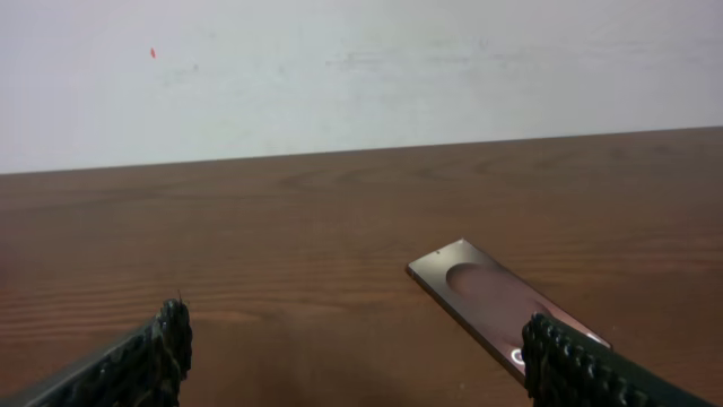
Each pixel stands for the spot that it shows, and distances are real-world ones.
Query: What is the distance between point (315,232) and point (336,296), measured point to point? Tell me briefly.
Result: About 103 mm.
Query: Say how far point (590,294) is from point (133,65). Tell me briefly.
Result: 617 mm
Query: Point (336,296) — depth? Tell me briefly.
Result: Looks like 330 mm.
